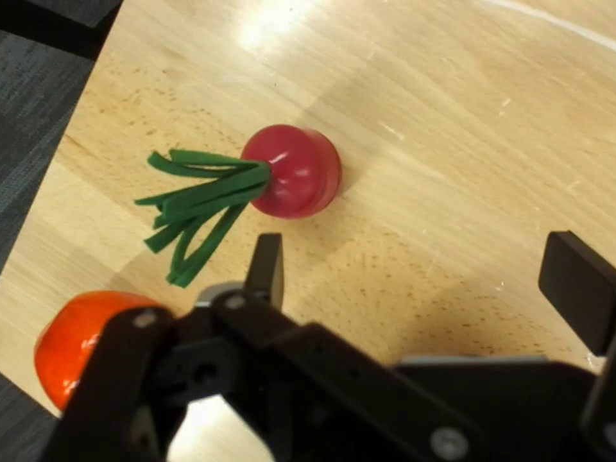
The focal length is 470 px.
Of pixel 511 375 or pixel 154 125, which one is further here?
pixel 154 125

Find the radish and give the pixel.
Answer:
[297, 172]

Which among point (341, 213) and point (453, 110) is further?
point (341, 213)

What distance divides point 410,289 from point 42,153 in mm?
1405

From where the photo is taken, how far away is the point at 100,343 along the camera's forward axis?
10.0cm

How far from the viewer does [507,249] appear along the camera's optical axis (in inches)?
10.11

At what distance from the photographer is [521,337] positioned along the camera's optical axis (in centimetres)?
25.9

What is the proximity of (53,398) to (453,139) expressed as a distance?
264 millimetres

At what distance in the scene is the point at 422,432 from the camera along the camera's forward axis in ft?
0.217

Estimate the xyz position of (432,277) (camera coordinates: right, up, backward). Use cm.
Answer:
(7.3, -2.7, -27.0)

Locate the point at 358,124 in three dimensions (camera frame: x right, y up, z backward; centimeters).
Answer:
(3.0, 6.3, -27.5)

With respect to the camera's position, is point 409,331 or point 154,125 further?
point 154,125

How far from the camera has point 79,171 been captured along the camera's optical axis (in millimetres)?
332

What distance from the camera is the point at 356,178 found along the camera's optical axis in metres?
0.278

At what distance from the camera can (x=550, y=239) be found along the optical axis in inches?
5.98

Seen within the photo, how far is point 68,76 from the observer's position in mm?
1338

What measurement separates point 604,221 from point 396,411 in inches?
8.92

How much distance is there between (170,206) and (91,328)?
11.2 centimetres
